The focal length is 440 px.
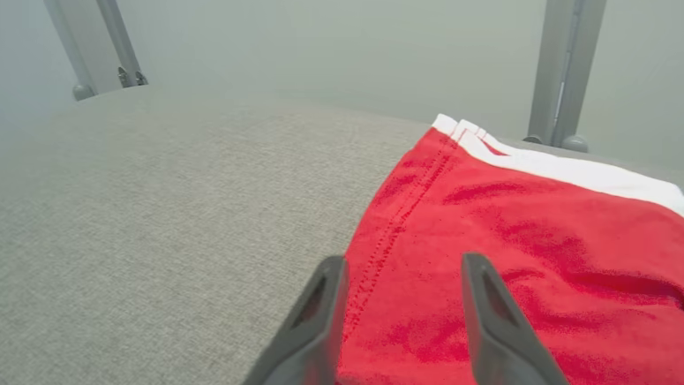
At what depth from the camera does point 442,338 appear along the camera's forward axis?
0.171 meters

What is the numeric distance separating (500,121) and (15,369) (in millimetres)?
583

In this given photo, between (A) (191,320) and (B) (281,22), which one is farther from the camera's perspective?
(B) (281,22)

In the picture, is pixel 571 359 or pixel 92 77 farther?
pixel 92 77

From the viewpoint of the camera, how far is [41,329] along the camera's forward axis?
0.782 feet

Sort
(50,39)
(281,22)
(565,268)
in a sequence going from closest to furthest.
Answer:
(565,268) < (281,22) < (50,39)

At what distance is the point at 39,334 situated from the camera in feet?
0.776

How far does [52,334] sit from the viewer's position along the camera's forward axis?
0.235 meters

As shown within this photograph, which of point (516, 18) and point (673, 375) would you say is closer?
point (673, 375)

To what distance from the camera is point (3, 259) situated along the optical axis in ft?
0.960

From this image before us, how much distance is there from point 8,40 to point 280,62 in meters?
0.509

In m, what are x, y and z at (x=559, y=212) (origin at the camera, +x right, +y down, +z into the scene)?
(0.094, 0.008, 0.180)

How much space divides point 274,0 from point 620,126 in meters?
0.547

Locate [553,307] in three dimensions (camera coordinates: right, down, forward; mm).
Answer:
(82, 45, 158)

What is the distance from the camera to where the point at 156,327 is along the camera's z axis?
0.743 ft

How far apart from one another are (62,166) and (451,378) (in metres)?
0.375

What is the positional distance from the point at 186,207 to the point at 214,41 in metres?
0.632

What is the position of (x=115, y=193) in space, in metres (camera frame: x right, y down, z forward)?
(-0.168, 0.002, 0.342)

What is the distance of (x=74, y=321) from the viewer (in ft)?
0.786

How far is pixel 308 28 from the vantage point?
719mm

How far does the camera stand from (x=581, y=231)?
0.564 ft

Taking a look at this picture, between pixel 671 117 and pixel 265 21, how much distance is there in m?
0.617

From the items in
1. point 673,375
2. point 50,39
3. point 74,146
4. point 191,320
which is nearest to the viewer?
point 673,375
